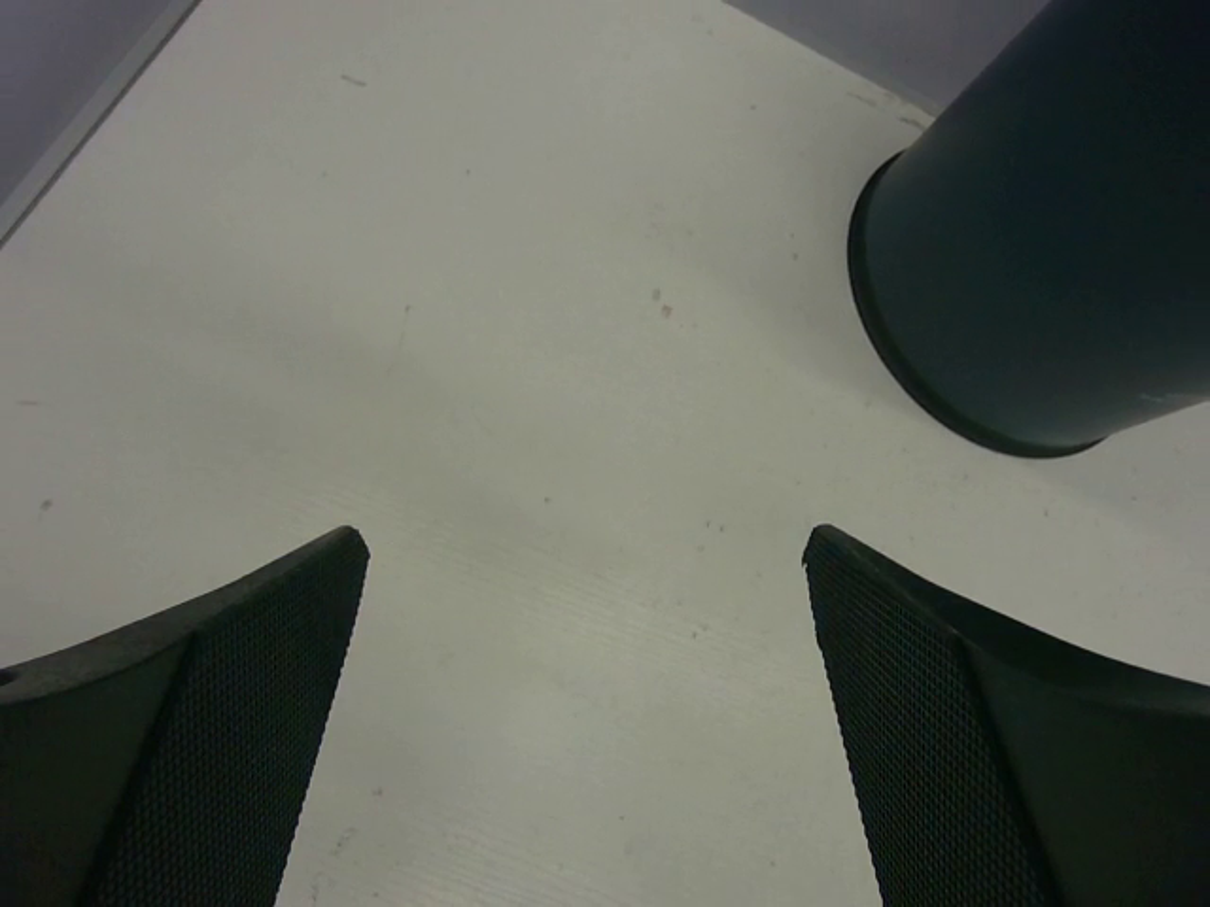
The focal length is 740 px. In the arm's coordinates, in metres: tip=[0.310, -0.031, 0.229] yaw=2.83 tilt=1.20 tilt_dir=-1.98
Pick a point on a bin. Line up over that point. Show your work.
Bin: at (1031, 248)
Going straight down, the gripper lands at: (483, 661)
Offset right in the picture: about 0.245 m
Offset up in the picture: about 0.191 m
Picture right, in the arm's axes = (cos(yaw), sin(yaw)) = (cos(2.83), sin(2.83)) = (-0.952, 0.307)
Picture up, in the arm's axes = (-sin(yaw), cos(yaw)) = (-0.307, -0.952)
Move = offset right * picture right + offset up * picture up = 0.245 * (-0.952, 0.307) + 0.191 * (-0.307, -0.952) = (-0.292, -0.107) m
New position = tip + move = (0.310, -0.031) + (-0.292, -0.107) = (0.018, -0.138) m
Distance to move = sqrt((-0.292)^2 + (-0.107)^2) = 0.311 m
Lined up already (within 0.02 m)? 0.311 >= 0.02, so no
